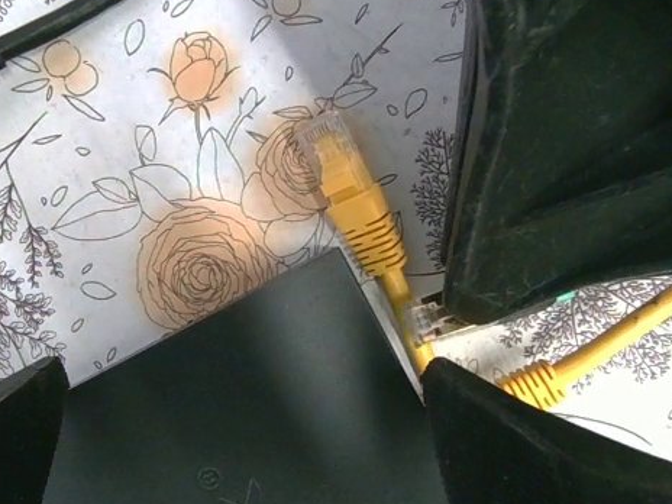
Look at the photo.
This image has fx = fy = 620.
<question>Is pixel (357, 348) or is pixel (661, 384) the farther one from the camera?</question>
<answer>I'd go with pixel (661, 384).</answer>
<question>Depth reading at pixel (131, 455)? A rough figure will do.</question>
<answer>I'd estimate 14 cm.</answer>
<question>the camera and pixel (385, 89) less than 40 cm apart? True or false?</question>
<answer>true</answer>
